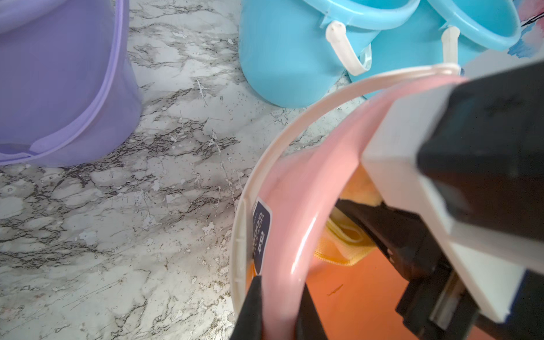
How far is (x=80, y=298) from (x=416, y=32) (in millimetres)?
508

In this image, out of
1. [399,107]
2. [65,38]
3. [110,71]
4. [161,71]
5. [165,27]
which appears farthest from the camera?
[165,27]

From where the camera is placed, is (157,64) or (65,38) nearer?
(65,38)

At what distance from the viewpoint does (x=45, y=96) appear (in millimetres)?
132

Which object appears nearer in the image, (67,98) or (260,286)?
(260,286)

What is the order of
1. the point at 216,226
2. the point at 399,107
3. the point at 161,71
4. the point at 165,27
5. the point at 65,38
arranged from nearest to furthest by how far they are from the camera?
the point at 399,107, the point at 65,38, the point at 216,226, the point at 161,71, the point at 165,27

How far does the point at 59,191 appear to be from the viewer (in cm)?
21.9

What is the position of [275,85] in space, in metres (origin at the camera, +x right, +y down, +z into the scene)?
(0.005, -0.114, 0.287)

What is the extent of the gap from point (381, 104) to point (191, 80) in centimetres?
30.6

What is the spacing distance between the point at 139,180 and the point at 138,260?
0.089 m

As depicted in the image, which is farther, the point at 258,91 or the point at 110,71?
the point at 258,91

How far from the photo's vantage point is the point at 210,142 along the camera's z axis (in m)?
0.289

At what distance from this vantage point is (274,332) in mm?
62

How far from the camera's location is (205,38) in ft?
1.128

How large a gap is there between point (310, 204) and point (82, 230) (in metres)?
0.272

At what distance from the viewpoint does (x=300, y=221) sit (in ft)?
0.216

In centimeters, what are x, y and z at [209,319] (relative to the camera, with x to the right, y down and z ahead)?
(-7.3, 16.2, 22.4)

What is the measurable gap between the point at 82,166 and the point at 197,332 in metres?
0.225

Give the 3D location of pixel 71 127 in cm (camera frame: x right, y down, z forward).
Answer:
(-15.6, -3.1, 15.4)

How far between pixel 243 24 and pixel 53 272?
33.5 cm

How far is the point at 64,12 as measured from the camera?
116mm

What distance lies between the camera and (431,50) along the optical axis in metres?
0.280

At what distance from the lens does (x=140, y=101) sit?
259mm
